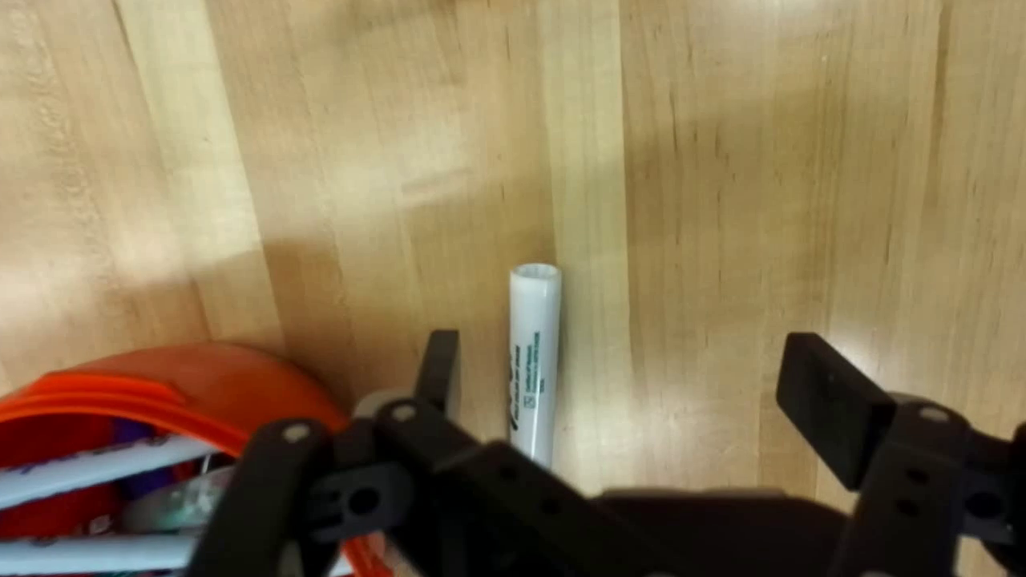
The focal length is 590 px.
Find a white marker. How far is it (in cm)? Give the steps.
Position in the image: (535, 279)
Opposite edges: (510, 365), (556, 365)
Size in pixels = 556 - 510 = 46 px
Real size ≈ 1.7 cm
Distance = focal length * real size / size in pixels = 590 * 1.7 / 46 = 21.8 cm
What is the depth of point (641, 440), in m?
0.244
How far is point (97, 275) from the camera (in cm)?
21.6
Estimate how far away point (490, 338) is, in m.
0.227
